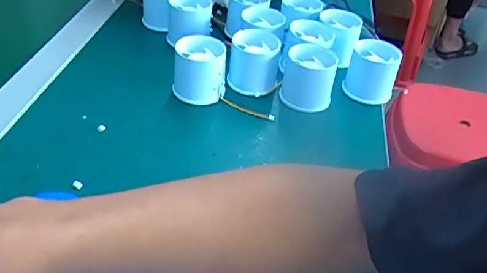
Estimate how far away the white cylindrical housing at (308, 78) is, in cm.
51.9
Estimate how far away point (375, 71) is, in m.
0.519
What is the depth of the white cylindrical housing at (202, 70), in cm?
50.8
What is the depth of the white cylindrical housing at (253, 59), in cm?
53.0
